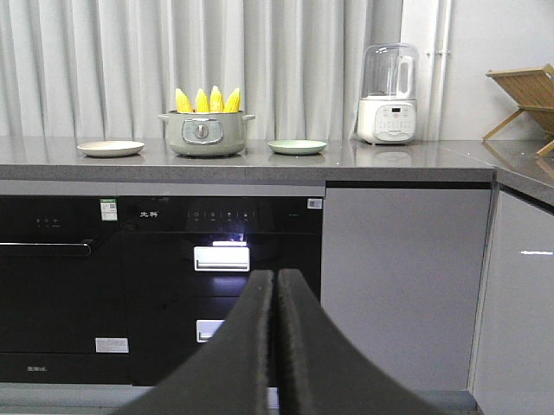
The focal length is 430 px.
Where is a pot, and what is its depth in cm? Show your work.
Location: (209, 134)
Endpoints: (166, 133), (245, 134)
Apparent size = √((245 - 166)² + (134 - 133)²) = 79 px
Physical size ≈ 24.2 cm
Depth = focal length × physical size / apparent size = 430 × 24.2 / 79 = 131.7 cm
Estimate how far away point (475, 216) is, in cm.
122.4
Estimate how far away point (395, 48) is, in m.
1.576
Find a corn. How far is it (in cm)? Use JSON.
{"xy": [216, 98], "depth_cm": 143.6}
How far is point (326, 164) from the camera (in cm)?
122.5
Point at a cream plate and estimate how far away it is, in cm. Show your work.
Location: (295, 147)
Endpoints: (270, 146), (325, 146)
Apparent size = 325 - 270 = 55 px
Physical size ≈ 17.6 cm
Depth = focal length × physical size / apparent size = 430 × 17.6 / 55 = 137.6 cm
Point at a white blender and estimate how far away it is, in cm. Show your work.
Location: (387, 99)
Endpoints: (385, 142), (390, 44)
Apparent size = √((390 - 385)² + (142 - 44)²) = 98 px
Physical size ≈ 36.0 cm
Depth = focal length × physical size / apparent size = 430 × 36.0 / 98 = 158.0 cm
